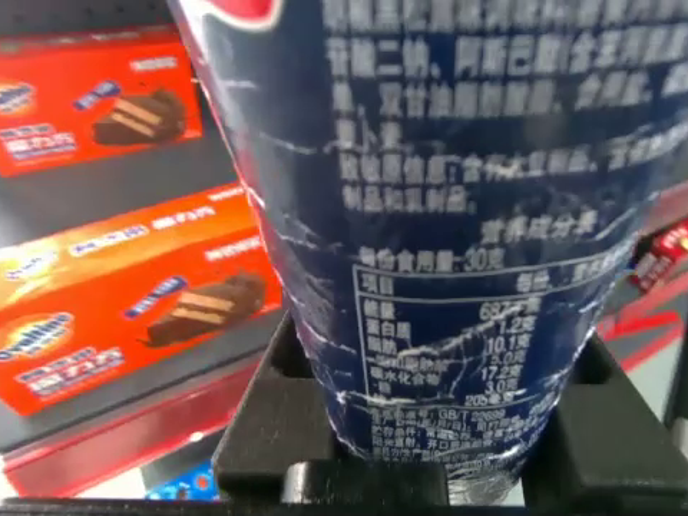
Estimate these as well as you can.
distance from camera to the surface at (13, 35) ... 15.8 inches
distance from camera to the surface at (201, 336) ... 12.8 inches
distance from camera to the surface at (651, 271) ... 18.9 inches
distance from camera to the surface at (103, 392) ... 12.0 inches
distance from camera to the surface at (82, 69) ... 15.3 inches
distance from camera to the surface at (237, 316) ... 13.0 inches
